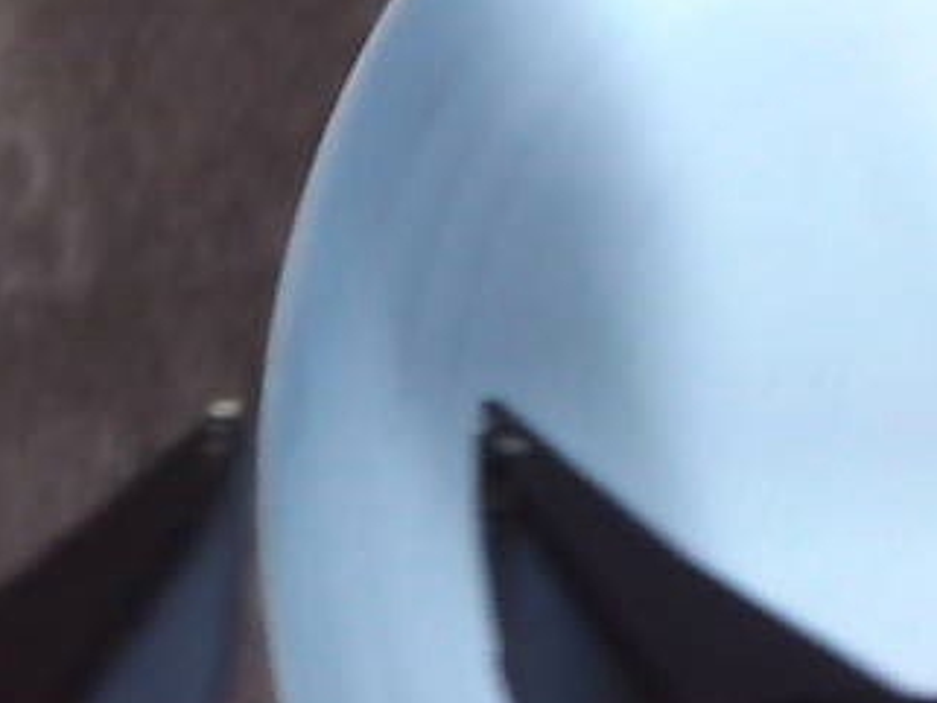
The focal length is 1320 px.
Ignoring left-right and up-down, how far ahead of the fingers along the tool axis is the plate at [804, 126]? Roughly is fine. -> 6 cm
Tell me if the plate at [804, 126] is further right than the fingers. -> yes
